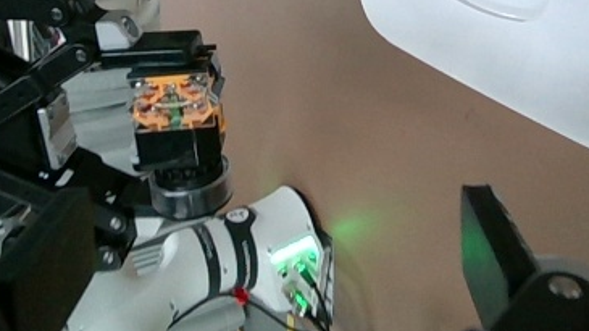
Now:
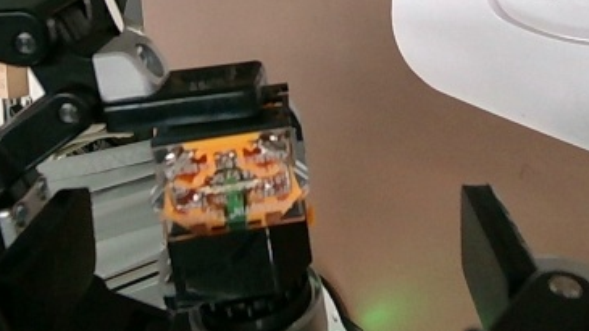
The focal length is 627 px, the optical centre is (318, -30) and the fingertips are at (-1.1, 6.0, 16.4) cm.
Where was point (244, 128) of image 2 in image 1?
[181, 71]
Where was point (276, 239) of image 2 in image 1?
[198, 136]
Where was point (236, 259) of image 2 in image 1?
[174, 145]
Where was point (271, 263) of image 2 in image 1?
[195, 150]
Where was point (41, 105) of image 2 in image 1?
[64, 50]
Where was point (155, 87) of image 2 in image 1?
[132, 43]
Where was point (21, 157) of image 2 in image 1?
[52, 78]
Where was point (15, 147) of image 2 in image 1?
[48, 73]
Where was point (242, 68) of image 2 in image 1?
[185, 35]
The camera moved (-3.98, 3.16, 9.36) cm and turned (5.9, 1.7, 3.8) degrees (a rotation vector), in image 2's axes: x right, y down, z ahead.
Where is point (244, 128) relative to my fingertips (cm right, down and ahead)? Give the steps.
Match in image 1: (181, 71)
Lens distortion: small
Corrected for the turn = (181, 71) rotated by (-5.9, -1.7, -3.8) degrees = (167, 149)
Shift in x = 167 − 244 = -77 px
Pixels from centre = 167 − 318 = -151 px
Depth = (focal length × move right − pixels from centre × move ahead) ÷ shift = (627 × (-3.98) − (-151) × 9.36) ÷ (-77) = (-2495.46 − (-1413.36)) ÷ (-77) = -1082.1 ÷ (-77) = 14.1 cm
Right of the camera = (x − centre x) × depth ÷ focal length = (244 − 318) × 14.1 ÷ 627 = -1.7 cm
Down from the camera = (y − centre y) × depth ÷ focal length = (128 − (-30)) × 14.1 ÷ 627 = 3.6 cm
From the fingertips = (right, down, depth) − fingertips = (-1.7, 3.6, 14.1) − (-1.1, 6.0, 16.4) = (-0.6, -2.4, -2.3) cm
Would closing now pinch that exact spot? no
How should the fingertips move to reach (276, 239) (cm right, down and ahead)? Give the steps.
Match in image 1: (198, 136)
Lens distortion: small
Corrected for the turn = (198, 136) rotated by (-5.9, -1.7, -3.8) degrees = (188, 217)
Shift in x = 188 − 276 = -88 px
Pixels from centre = 188 − 318 = -130 px
Depth = (focal length × move right − pixels from centre × move ahead) ÷ shift = (627 × (-3.98) − (-130) × 9.36) ÷ (-88) = (-2495.46 − (-1216.8)) ÷ (-88) = -1278.66 ÷ (-88) = 14.5 cm
Right of the camera = (x − centre x) × depth ÷ focal length = (276 − 318) × 14.5 ÷ 627 = -1.0 cm
Down from the camera = (y − centre y) × depth ÷ focal length = (239 − (-30)) × 14.5 ÷ 627 = 6.2 cm
From the fingertips = (right, down, depth) − fingertips = (-1.0, 6.2, 14.5) − (-1.1, 6.0, 16.4) = (0.1, 0.2, -1.9) cm
Would closing now pinch that exact spot? yes
